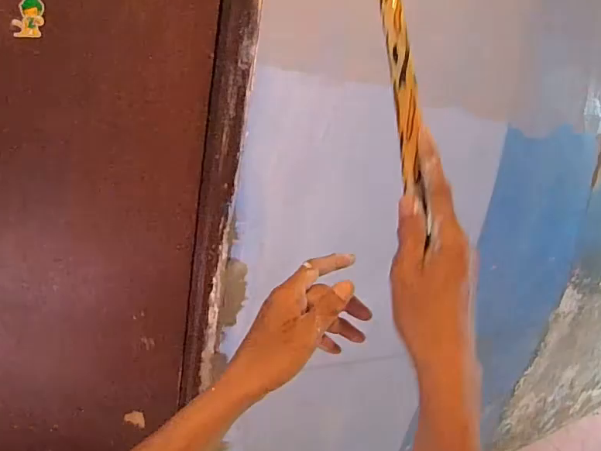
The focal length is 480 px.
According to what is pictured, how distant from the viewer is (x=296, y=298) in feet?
1.355

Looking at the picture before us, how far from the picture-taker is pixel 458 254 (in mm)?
333

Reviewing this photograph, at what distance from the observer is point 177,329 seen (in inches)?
43.32

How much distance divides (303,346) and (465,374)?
0.133 metres

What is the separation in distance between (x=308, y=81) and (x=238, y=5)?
201 mm

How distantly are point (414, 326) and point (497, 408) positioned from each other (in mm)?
1670

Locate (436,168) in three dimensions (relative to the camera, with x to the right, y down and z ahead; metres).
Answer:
(0.105, -0.042, 0.356)

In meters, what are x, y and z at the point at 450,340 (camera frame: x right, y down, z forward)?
(0.106, 0.080, 0.317)

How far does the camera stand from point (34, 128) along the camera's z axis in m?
0.881

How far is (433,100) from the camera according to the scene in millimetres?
966

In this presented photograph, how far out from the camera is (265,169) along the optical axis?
3.052 ft

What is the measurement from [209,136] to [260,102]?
0.422 ft

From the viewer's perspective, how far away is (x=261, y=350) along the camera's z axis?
1.245 feet

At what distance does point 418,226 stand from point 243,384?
0.183 meters

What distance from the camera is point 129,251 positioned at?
3.300 ft

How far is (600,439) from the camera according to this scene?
2145mm

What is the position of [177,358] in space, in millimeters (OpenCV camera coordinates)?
(-295, 336, 1132)
